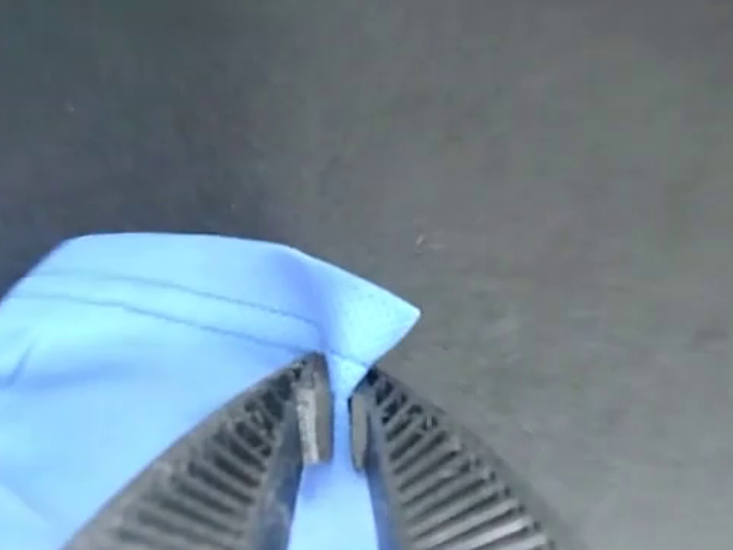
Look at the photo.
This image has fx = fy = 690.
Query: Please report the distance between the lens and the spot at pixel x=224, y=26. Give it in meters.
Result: 0.195 meters
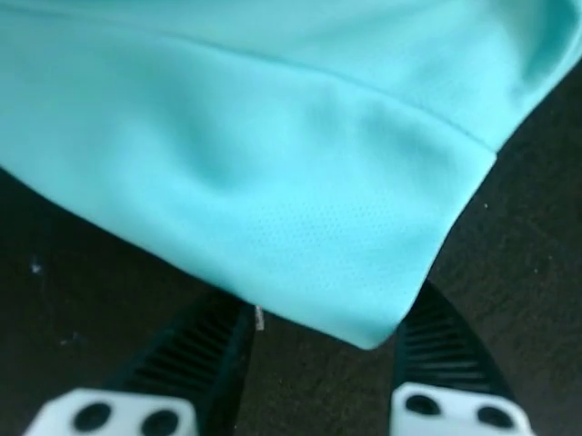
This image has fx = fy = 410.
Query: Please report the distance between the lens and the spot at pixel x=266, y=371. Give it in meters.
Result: 0.164 meters
